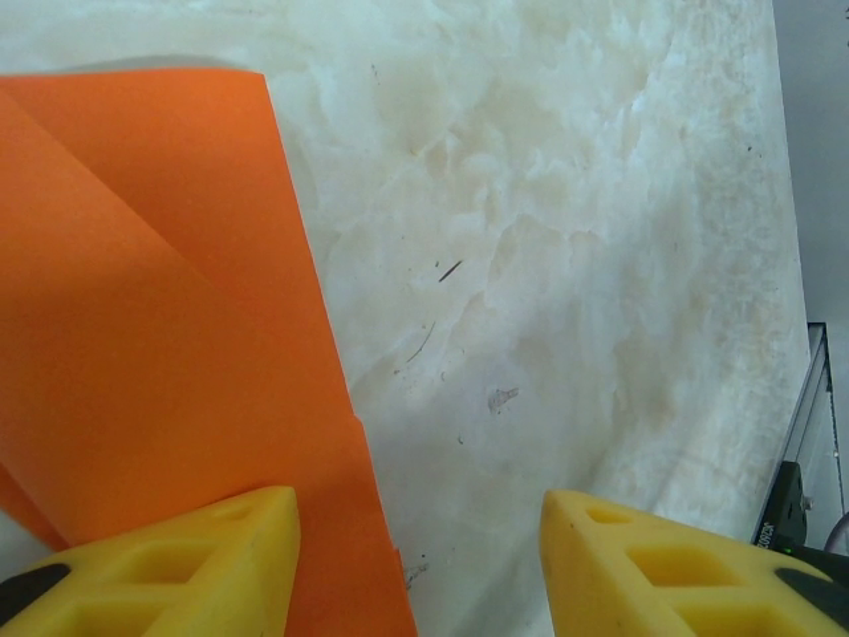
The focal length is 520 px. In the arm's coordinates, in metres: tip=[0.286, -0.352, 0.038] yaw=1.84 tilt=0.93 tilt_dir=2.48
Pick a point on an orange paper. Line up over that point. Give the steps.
Orange paper: at (161, 333)
Where the gripper would land: (350, 492)
Offset right in the image ≈ -0.038 m
Offset up in the image ≈ 0.032 m
Image right, in the arm's axes = (cos(yaw), sin(yaw)) = (cos(1.84), sin(1.84)) = (-0.266, 0.964)
Image up, in the arm's axes = (-sin(yaw), cos(yaw)) = (-0.964, -0.266)
Move = offset right × image right + offset up × image up = -0.038 × (-0.266, 0.964) + 0.032 × (-0.964, -0.266) = (-0.021, -0.045) m
Goal = tip + move = (0.286, -0.352) + (-0.021, -0.045) = (0.265, -0.397) m
Distance to move = √((-0.021)² + (-0.045)²) = 0.050 m
Lined up already (within 0.02 m)? 0.050 ≥ 0.02, so no
